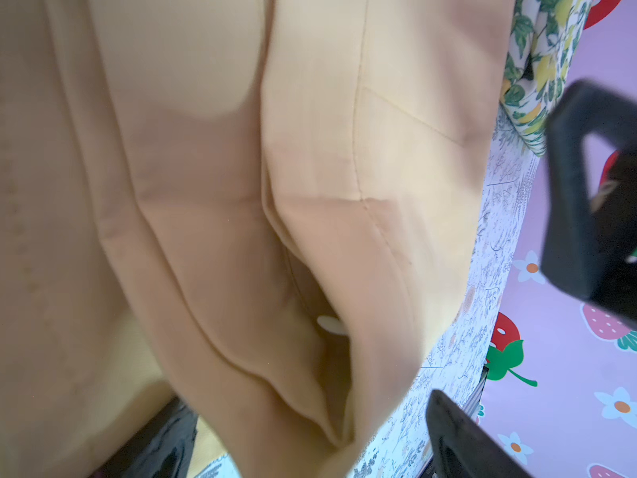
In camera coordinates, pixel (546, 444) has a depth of 21 inches.
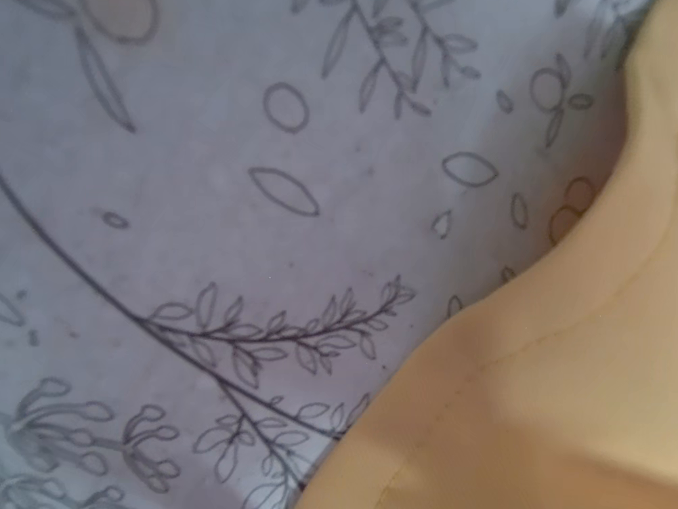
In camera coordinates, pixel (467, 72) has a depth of 3 inches.
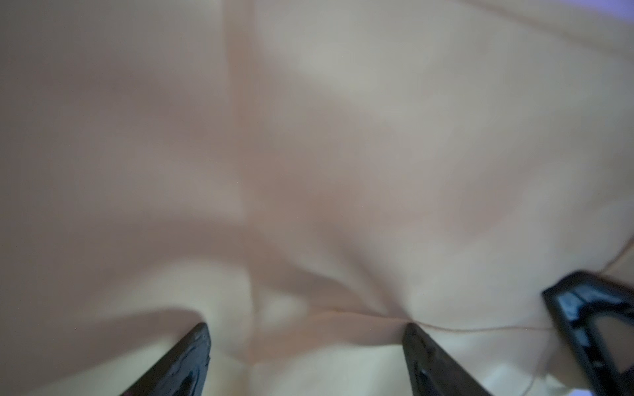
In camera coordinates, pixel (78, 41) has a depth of 2 inches.
